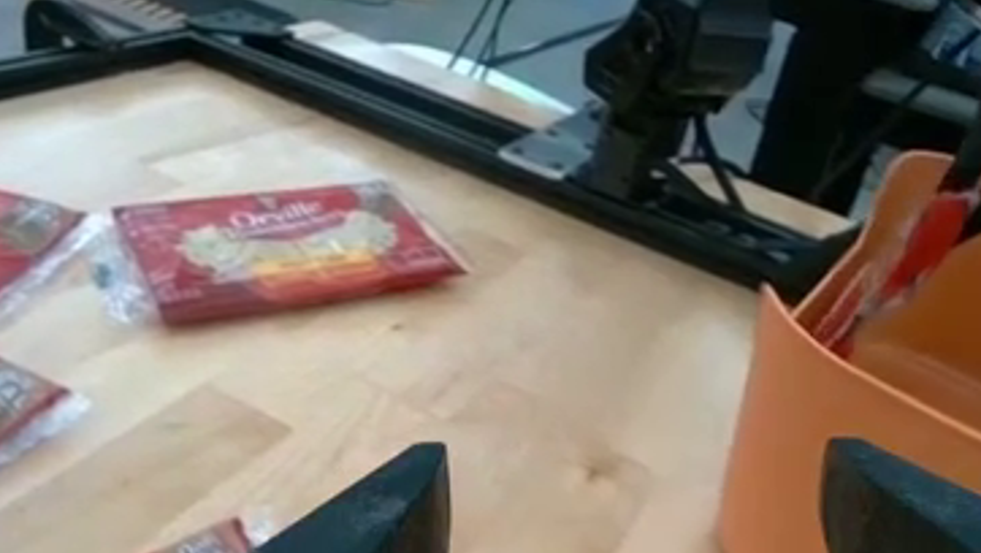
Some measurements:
Distance the end effector must still advance to come level with the red popcorn bag at (210, 258)? Tell me briefly. Still 32.1 cm.
Operator check: the red popcorn bag at (210, 258) left or right of TCP? Tell me briefly. Left, I think.
